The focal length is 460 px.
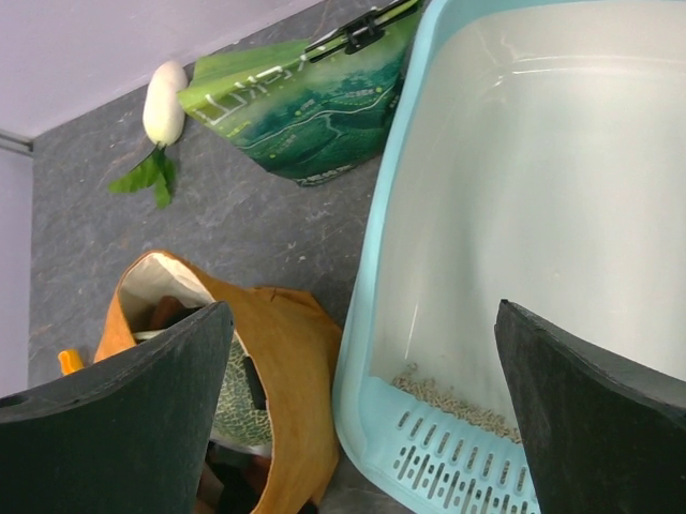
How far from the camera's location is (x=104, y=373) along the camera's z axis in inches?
3.68

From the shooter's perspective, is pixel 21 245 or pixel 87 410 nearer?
pixel 87 410

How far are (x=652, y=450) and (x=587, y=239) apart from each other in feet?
1.371

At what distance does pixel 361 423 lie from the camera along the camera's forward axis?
1.331 feet

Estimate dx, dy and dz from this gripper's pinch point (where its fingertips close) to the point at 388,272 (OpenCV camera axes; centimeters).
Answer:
(3.7, -0.3, 28.7)

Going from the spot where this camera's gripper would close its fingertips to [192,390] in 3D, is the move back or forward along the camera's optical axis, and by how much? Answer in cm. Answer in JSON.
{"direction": "back", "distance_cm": 3.0}

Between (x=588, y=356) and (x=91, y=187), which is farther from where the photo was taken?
(x=91, y=187)

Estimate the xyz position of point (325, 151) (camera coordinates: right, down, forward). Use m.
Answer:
(-0.019, -0.116, 0.508)

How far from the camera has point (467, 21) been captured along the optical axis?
0.392 m

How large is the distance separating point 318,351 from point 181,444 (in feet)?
1.039

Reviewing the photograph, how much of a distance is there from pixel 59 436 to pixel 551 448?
0.319 ft

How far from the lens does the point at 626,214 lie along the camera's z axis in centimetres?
42.1

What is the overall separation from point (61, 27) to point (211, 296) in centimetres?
58.5

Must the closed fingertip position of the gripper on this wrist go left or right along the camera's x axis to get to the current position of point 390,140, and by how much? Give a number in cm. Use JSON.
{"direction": "right", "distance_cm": 3.3}

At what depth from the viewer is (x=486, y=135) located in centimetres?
49.7

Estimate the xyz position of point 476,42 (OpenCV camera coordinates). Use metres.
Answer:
(0.128, -0.206, 0.434)

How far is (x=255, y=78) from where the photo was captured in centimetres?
40.3

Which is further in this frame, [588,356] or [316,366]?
[316,366]

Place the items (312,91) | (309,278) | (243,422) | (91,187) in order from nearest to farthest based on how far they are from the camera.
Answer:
(243,422) → (312,91) → (309,278) → (91,187)

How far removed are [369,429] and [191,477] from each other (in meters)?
0.307

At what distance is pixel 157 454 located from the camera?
0.325 ft

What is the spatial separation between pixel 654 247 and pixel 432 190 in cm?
22.3

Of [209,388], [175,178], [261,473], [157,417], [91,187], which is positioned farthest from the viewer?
[91,187]

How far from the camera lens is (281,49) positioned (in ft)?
1.333

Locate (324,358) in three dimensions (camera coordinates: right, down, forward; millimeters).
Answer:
(-17, 95, 436)

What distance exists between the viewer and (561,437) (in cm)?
9.8

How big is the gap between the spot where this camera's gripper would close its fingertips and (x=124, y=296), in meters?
0.276
